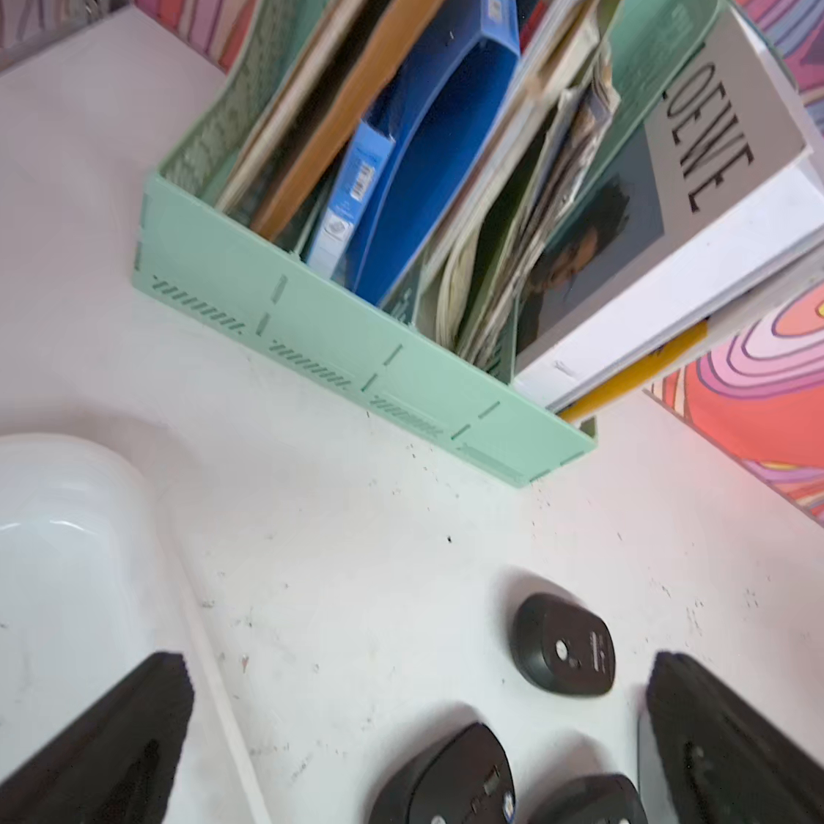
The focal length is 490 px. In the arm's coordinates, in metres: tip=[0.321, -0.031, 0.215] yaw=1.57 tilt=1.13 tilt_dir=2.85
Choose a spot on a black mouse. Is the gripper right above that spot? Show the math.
Black mouse: at (591, 816)
Where the gripper would land: (202, 723)
Offset right in the image ≈ 0.227 m
Offset up in the image ≈ -0.041 m
Image right, in the arm's axes = (cos(yaw), sin(yaw)) = (cos(1.57), sin(1.57)) = (0.001, 1.000)
Image up, in the arm's axes = (-sin(yaw), cos(yaw)) = (-1.000, 0.001)
Move = offset right × image right + offset up × image up = 0.227 × (0.001, 1.000) + (-0.041) × (-1.000, 0.001) = (0.041, 0.227) m
Goal = tip + move = (0.321, -0.031) + (0.041, 0.227) = (0.362, 0.196) m
Length of the move = √(0.041² + 0.227²) = 0.231 m
Lined up (within 0.02 m)? 0.231 ≥ 0.02, so no
